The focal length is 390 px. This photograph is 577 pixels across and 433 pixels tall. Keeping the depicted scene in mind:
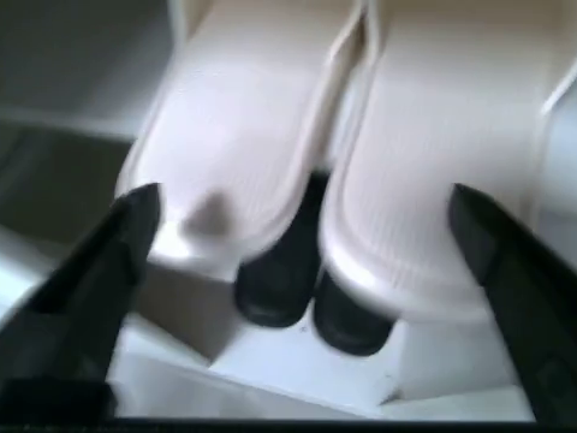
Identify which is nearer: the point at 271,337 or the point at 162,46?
the point at 162,46

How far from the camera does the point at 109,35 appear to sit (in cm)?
21.4

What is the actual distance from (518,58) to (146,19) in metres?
0.189

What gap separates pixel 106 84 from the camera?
19.8cm

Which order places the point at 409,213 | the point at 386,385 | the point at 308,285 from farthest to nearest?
the point at 386,385 > the point at 308,285 > the point at 409,213

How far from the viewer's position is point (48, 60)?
0.207m

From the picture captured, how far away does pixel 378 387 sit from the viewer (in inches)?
22.12

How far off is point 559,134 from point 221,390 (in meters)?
0.694

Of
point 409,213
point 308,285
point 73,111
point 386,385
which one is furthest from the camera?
point 386,385

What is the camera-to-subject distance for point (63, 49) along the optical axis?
8.30 inches

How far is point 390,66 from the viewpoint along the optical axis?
0.168m

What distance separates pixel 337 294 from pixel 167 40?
25.1 centimetres

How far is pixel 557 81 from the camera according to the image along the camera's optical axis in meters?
0.164

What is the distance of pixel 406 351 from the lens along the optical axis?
1.802ft

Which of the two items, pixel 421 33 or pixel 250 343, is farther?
pixel 250 343

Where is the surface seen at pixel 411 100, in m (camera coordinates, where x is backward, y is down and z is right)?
(-0.160, -0.047, 0.049)

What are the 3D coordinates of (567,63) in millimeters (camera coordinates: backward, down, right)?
(-167, -64, 117)

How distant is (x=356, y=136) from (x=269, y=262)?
251 mm

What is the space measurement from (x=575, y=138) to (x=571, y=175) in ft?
0.057

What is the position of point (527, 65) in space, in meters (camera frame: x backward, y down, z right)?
(-0.168, -0.064, 0.100)

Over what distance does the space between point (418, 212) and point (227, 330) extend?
0.523 meters

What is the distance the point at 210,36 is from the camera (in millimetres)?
185

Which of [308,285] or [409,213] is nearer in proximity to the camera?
[409,213]
